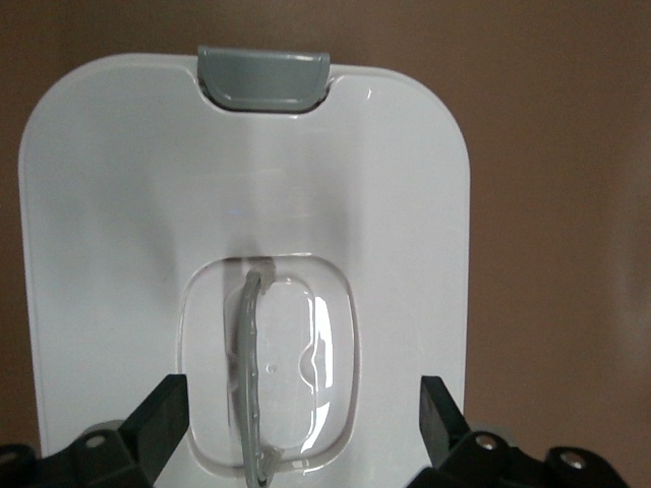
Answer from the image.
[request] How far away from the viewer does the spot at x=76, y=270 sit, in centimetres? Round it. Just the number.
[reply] 19
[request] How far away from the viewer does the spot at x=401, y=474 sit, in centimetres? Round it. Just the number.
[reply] 24
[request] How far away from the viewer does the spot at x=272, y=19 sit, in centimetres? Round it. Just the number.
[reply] 34
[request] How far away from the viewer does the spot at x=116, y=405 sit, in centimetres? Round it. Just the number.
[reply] 20
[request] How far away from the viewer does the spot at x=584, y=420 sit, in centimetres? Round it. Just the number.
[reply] 45
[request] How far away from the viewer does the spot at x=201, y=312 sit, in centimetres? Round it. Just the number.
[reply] 20
